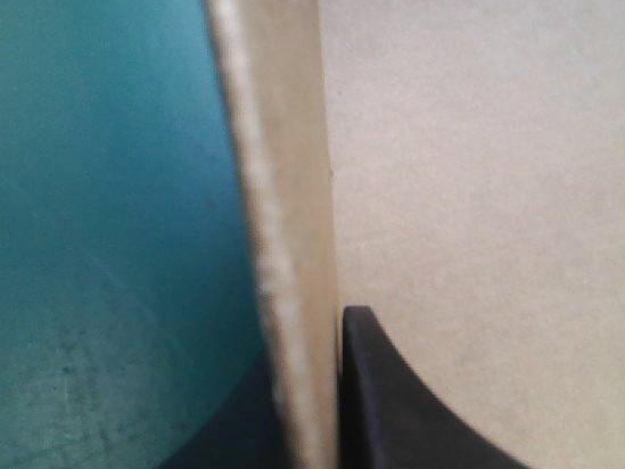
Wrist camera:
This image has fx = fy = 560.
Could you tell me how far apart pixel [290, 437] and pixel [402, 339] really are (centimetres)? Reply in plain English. approx 13.9cm
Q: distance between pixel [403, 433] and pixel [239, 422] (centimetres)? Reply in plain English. Estimated: 2.2cm.
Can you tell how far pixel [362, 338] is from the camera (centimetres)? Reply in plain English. Depth: 10.1cm.
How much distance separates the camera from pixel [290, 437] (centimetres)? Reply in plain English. It's about 7.4cm away.
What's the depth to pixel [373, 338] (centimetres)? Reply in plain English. Roughly 10.1cm.
